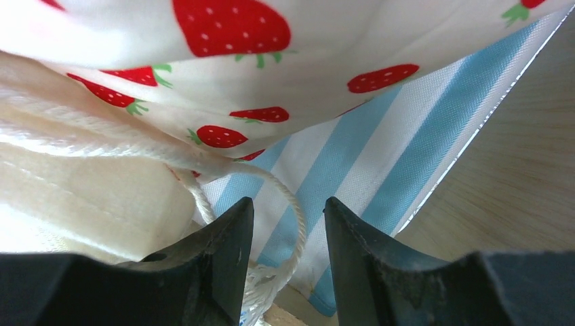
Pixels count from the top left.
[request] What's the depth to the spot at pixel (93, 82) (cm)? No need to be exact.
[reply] approx. 8 centimeters
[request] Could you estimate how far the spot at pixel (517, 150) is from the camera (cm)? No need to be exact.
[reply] approx. 16 centimeters
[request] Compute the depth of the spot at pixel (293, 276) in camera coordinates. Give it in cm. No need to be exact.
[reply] approx. 18 centimeters
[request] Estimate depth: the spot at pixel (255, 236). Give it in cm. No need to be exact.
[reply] approx. 18 centimeters
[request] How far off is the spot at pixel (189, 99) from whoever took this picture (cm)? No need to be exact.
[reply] approx. 7 centimeters
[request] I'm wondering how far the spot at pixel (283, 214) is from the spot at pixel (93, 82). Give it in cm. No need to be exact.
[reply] approx. 12 centimeters
